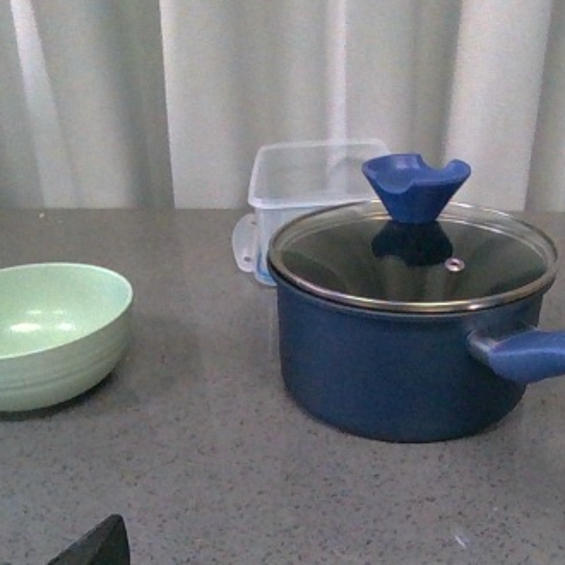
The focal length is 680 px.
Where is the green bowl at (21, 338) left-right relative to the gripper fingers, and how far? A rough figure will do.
The left/right displacement of the green bowl at (21, 338) relative to the tool tip is 23 centimetres to the left.
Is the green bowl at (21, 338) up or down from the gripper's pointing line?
In the end effector's frame, the vertical direction toward the green bowl at (21, 338) is down.
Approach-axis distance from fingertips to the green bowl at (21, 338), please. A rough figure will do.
The approach depth from the fingertips to the green bowl at (21, 338) is about 35 centimetres.
